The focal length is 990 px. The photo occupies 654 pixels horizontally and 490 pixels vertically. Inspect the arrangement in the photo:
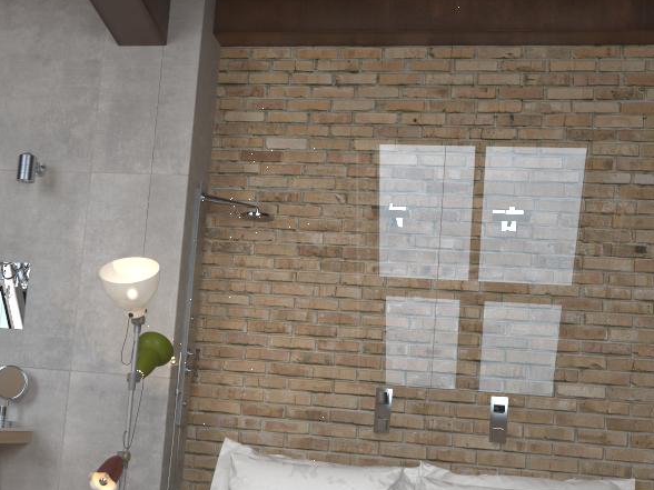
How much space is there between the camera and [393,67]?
187 inches

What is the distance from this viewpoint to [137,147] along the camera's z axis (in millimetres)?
5531

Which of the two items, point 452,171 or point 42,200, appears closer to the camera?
point 452,171

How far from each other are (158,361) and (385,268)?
1123 mm

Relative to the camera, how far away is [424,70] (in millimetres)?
4722

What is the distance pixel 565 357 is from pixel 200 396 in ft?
5.43

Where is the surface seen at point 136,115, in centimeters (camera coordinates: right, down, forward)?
(-108, -74, 557)

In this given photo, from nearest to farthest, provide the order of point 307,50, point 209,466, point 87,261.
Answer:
point 209,466 → point 307,50 → point 87,261

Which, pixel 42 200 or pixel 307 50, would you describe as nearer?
pixel 307 50

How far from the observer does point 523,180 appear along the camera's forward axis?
456 centimetres

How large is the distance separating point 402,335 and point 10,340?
2.32 metres

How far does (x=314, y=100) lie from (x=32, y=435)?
239 cm

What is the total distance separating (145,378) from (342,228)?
1.17m

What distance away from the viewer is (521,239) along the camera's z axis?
451cm

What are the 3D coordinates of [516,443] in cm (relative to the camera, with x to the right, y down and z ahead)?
(83, 87, 434)

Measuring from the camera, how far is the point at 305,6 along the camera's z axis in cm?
487

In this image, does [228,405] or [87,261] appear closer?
[228,405]

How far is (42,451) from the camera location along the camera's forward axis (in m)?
5.27

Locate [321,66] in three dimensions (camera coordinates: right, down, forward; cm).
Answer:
(-3, -85, 480)

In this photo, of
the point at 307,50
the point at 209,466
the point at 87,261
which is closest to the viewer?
the point at 209,466

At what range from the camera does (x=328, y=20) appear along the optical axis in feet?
15.9

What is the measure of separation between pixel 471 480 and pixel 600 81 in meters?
1.89

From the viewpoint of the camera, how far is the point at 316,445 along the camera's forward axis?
4451 millimetres
